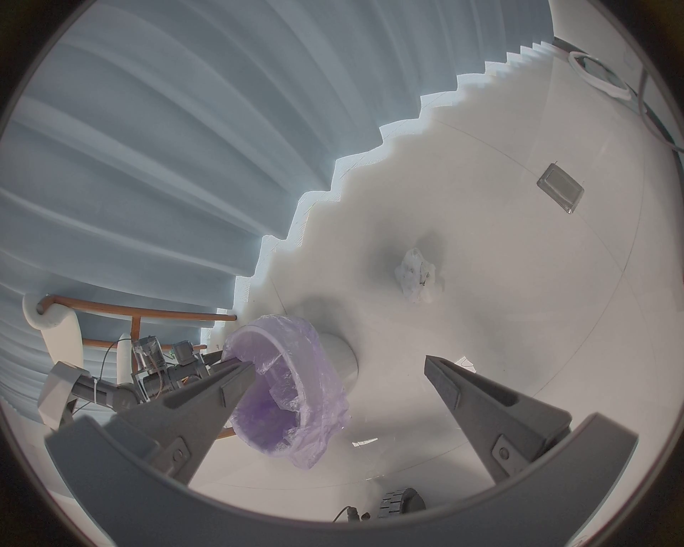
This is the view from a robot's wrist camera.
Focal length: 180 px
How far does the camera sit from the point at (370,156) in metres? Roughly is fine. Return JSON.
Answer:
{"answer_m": 0.57}
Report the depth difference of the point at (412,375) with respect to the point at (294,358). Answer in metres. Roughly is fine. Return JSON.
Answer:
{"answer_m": 0.14}
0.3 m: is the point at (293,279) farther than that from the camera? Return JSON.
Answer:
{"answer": true}
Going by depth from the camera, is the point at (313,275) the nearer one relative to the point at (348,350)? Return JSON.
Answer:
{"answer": false}
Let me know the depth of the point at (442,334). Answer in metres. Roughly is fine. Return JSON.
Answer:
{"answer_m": 0.35}
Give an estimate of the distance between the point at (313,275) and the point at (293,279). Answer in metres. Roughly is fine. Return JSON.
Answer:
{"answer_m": 0.08}
